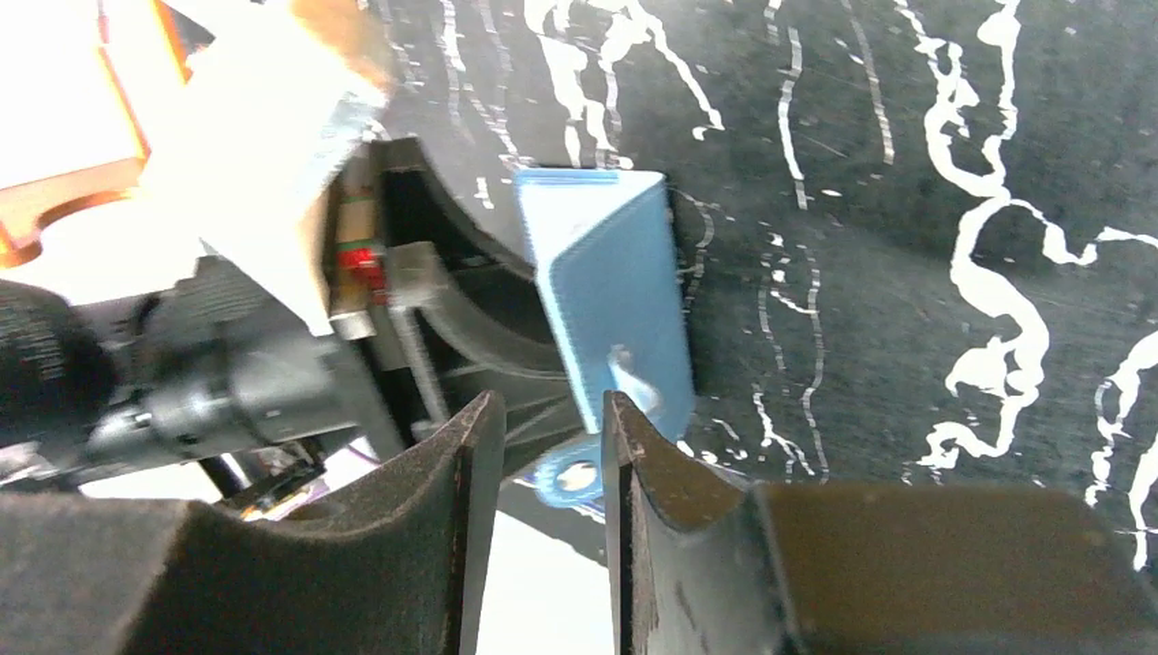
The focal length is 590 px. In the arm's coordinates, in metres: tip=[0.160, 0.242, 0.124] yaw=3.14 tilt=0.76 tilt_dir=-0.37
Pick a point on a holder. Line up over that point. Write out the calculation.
Holder: at (608, 294)
Where the gripper would land: (750, 251)
Offset right in the image ≈ -0.022 m
Offset up in the image ≈ -0.001 m
Image right, in the arm's axes = (cos(yaw), sin(yaw)) = (cos(3.14), sin(3.14)) = (-1.000, 0.002)
Image up, in the arm's axes = (-sin(yaw), cos(yaw)) = (-0.002, -1.000)
Move = offset right * image right + offset up * image up = -0.022 * (-1.000, 0.002) + (-0.001) * (-0.002, -1.000) = (0.022, 0.001) m
Target = tip + move = (0.160, 0.242) + (0.022, 0.001) = (0.182, 0.243) m
Distance to move = sqrt(0.022^2 + 0.001^2) = 0.022 m
Lined up to begin with (within 0.02 m)? 0.022 >= 0.02, so no
